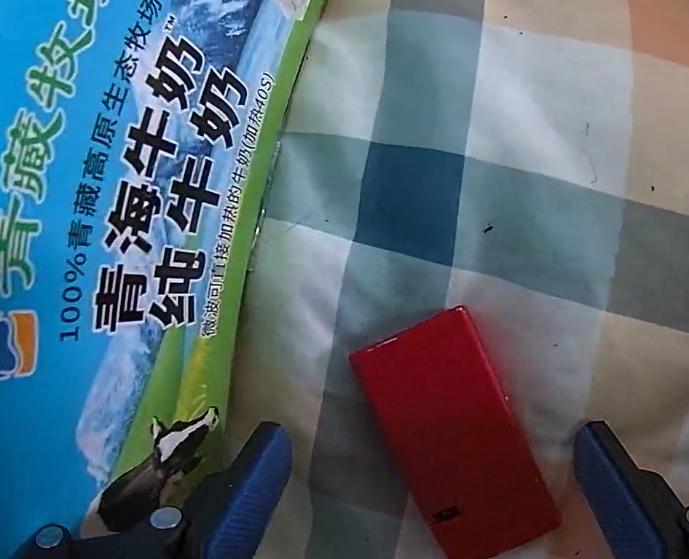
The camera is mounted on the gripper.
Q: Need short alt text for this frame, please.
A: Gripper fingers on either side of a red rectangular object on checked fabric, beside a package with Chinese text.
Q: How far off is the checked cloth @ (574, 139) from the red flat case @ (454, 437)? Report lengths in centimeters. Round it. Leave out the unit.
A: 8
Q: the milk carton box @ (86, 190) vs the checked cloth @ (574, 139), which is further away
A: checked cloth
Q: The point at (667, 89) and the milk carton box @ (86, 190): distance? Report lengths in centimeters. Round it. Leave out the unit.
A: 14
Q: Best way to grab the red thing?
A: Grip gently across its two long sides.
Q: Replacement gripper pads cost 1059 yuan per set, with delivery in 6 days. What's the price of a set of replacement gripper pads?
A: A set of replacement gripper pads costs 1059 yuan.
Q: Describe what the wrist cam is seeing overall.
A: A checked cloth fills most of the view, with a red rectangular object lying on it between two dark gripper fingers with blue pads. On the left is part of a blue and green milk package with Chinese text and a picture of a cow.
